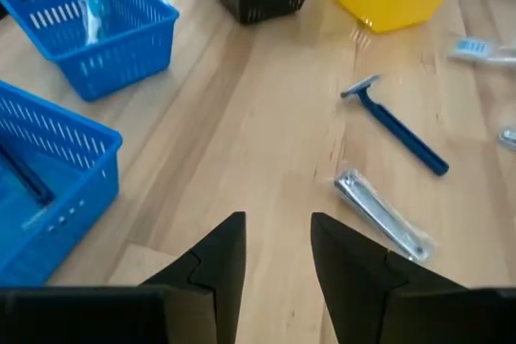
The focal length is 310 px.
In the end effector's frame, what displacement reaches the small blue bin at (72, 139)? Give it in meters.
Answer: 0.133 metres to the left, 0.006 metres up and 0.108 metres forward
